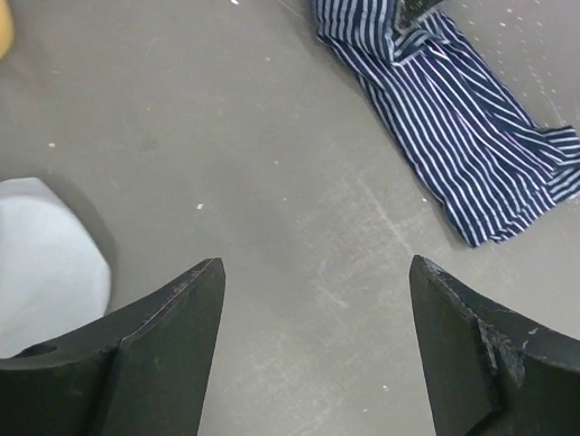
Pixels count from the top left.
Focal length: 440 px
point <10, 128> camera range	30.0 cm.
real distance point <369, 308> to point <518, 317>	23.2 cm.
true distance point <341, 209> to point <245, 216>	7.1 cm.
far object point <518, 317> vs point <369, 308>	Point <369, 308>.
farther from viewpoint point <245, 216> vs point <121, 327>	Point <245, 216>.
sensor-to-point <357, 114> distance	33.7 cm.
